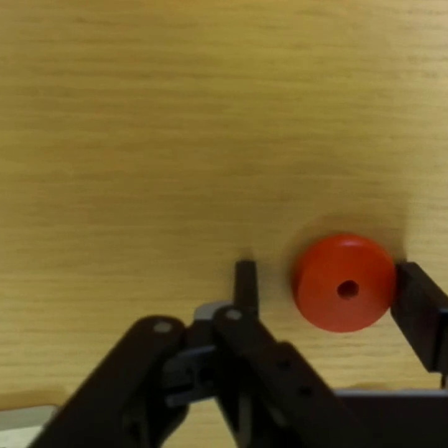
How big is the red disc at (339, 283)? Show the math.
Actual size ≈ 3.6 cm
Opposite edges: (292, 283), (394, 283)
Apparent size = 394 - 292 = 102 px
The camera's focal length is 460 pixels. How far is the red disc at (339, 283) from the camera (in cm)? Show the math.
Distance from the camera = focal length · actual size / apparent size = 460 · 3.6 / 102 = 16.2 cm
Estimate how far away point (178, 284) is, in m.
0.169
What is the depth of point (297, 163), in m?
0.154
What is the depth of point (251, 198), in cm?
15.8
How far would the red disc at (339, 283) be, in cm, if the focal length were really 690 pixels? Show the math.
Distance from the camera = focal length · actual size / apparent size = 690 · 3.6 / 102 = 24.4 cm
